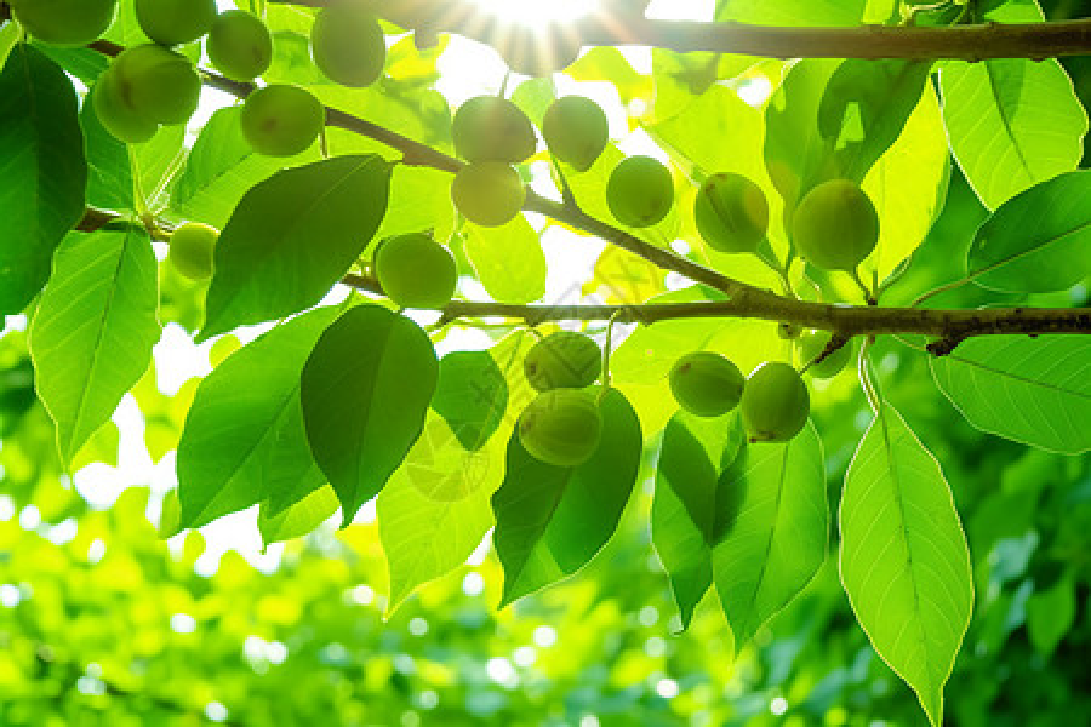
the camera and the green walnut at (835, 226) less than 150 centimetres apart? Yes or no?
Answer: Yes.
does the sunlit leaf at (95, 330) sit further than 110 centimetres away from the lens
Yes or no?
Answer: No.
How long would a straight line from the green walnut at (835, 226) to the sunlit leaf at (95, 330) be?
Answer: 29.1 centimetres.
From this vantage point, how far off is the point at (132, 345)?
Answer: 65.1 centimetres.
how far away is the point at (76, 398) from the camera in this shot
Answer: 64.4 centimetres.
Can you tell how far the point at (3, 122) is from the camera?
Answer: 56.6 centimetres.
